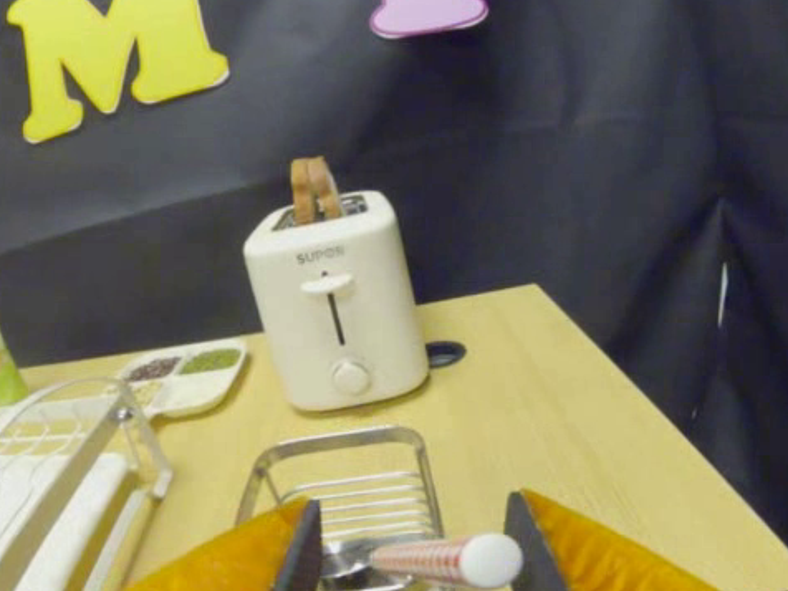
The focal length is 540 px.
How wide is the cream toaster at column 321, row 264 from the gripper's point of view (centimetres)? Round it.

I'd put it at 12 centimetres.

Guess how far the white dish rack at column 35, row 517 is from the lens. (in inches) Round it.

I'd say 7 inches.

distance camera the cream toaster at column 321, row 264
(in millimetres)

Roughly 374 millimetres.

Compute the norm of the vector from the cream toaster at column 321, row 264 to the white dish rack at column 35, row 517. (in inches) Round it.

About 11 inches apart.

